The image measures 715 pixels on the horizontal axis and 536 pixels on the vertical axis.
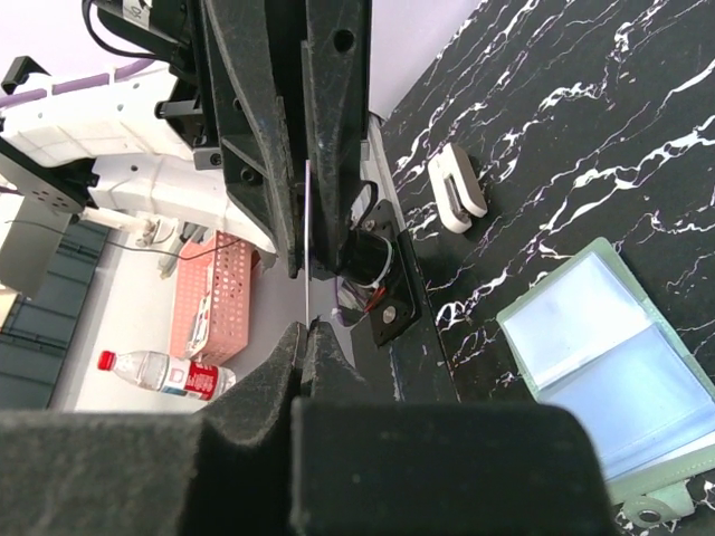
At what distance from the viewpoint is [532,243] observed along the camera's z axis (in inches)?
16.55

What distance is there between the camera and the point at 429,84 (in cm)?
66.0

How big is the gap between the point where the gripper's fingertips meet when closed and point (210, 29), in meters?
0.12

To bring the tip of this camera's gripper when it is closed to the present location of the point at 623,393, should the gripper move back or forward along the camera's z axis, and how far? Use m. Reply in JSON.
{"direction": "forward", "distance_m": 0.157}

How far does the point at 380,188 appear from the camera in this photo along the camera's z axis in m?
0.67

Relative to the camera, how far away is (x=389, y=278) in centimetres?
56.6

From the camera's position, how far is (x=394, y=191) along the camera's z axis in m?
0.64

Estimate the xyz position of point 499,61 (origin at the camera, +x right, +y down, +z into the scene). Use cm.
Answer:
(15.9, -23.1, 55.2)

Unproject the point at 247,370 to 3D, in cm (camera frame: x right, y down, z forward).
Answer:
(-19.0, 17.6, 82.4)

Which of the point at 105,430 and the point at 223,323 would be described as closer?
the point at 105,430

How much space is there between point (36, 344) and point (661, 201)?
2.49 meters

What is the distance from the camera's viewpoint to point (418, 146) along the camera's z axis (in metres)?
0.63

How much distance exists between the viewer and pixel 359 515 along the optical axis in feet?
0.10

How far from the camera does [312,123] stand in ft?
0.54

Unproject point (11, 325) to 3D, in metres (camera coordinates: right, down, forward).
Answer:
(-1.580, 0.263, 2.115)

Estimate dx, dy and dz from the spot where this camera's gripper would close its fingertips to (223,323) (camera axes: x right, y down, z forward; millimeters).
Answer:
(-225, 80, 709)

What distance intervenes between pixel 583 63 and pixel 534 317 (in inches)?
9.71

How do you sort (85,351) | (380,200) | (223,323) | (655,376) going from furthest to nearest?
(85,351) > (223,323) > (380,200) > (655,376)

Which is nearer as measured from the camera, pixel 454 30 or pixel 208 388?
pixel 454 30

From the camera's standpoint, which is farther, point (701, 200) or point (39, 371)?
point (39, 371)

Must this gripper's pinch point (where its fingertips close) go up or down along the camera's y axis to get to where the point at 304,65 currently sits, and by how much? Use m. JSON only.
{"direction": "up", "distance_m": 0.090}

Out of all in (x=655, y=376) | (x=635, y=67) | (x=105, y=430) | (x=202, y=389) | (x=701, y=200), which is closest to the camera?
(x=105, y=430)

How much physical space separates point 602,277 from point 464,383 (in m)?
0.15

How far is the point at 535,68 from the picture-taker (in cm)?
49.9

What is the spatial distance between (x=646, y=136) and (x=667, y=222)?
7.7 centimetres

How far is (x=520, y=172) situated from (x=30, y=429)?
47.6 centimetres

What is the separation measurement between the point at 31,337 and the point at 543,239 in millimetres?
2423
